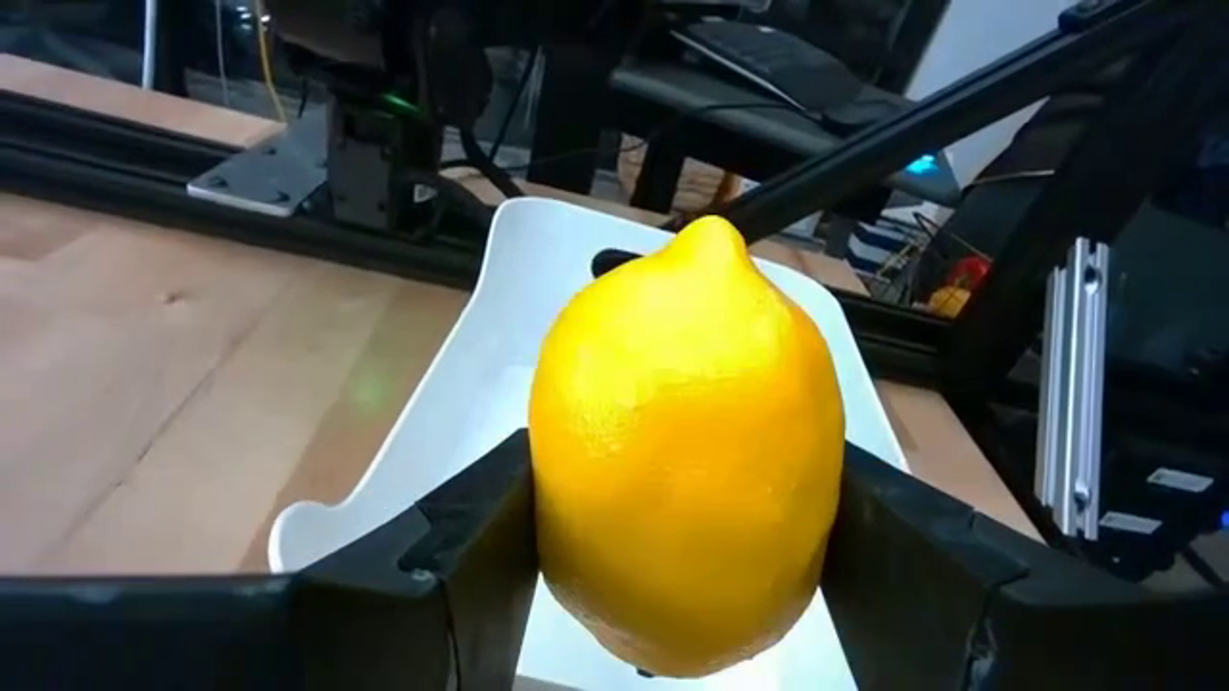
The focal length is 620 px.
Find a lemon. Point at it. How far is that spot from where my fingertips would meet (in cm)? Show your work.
Where the fingertips would meet: pixel (677, 461), depth ≈ 11.0 cm
Lemon: pixel (688, 419), depth ≈ 7.9 cm
Forward = object depth − fingertip depth = 7.9 − 11.0 = -3.1 cm
Right of the fingertips ≈ -0.1 cm
Down from the fingertips ≈ -1.1 cm
Total distance = √(forward² + right² + down²) = √((-3.1)² + (-0.1)² + (-1.1)²) = 3.3 cm
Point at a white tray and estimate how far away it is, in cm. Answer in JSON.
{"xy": [321, 528], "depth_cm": 11.9}
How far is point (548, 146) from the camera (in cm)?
67.3
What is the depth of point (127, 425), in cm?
21.1
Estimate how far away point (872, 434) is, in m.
0.18
